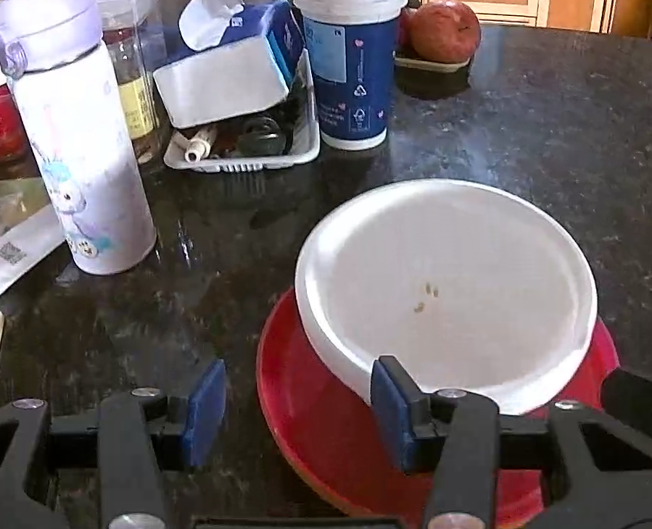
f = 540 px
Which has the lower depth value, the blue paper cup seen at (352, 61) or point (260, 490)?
point (260, 490)
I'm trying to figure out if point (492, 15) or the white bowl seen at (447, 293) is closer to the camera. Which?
the white bowl seen at (447, 293)
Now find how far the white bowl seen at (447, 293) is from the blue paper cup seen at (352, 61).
approximately 217 mm
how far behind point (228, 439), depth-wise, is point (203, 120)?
approximately 162 mm
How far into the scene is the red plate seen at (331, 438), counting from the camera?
approximately 257 mm
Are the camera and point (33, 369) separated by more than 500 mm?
no
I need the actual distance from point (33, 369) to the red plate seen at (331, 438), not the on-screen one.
approximately 189 mm
